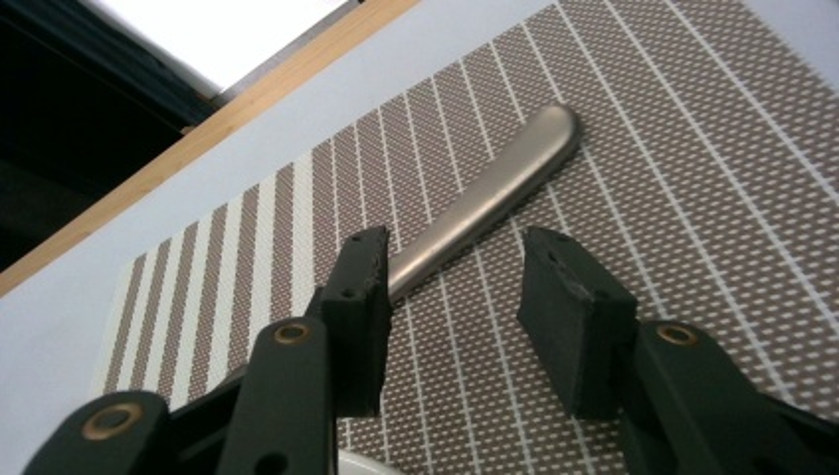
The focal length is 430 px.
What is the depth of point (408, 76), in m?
0.179
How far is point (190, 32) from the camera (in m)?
1.538
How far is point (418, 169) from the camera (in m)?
0.153
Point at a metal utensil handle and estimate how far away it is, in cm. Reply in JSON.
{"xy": [531, 159], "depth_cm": 12.6}
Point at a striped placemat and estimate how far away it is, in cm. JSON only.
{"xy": [695, 196], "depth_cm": 10.2}
